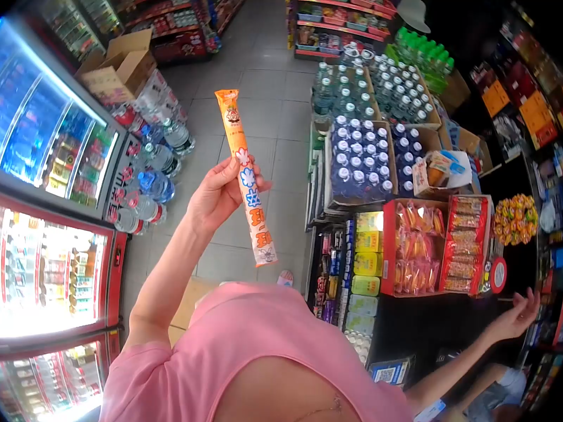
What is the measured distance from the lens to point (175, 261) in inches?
11.41

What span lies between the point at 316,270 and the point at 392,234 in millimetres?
605

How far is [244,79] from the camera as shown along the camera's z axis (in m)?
1.737

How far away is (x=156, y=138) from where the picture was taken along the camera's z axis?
4.286ft

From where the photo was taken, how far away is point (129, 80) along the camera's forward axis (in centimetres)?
74.6

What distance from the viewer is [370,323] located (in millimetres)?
534

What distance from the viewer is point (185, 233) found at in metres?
0.290

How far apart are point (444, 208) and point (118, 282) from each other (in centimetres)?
180.3

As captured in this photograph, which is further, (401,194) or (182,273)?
(401,194)

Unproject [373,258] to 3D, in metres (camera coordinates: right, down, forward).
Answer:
(0.271, 0.137, 0.587)

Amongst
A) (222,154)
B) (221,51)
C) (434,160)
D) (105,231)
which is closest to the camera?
(434,160)

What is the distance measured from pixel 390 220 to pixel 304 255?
34.35 inches

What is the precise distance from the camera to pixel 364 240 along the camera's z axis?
24.71 inches

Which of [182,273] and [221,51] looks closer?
[182,273]

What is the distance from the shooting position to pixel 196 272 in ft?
4.224

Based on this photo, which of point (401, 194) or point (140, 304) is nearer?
point (140, 304)

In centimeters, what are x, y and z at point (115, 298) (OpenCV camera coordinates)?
(-114.1, 60.9, 108.5)

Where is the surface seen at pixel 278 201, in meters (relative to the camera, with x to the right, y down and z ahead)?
(-0.016, -0.062, 1.387)

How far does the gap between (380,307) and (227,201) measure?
49.1 centimetres

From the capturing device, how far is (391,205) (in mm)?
487

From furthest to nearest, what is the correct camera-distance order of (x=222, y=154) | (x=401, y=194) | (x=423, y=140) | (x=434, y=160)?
(x=222, y=154) → (x=423, y=140) → (x=401, y=194) → (x=434, y=160)

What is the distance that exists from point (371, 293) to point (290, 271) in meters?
0.739

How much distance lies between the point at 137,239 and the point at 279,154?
3.894ft
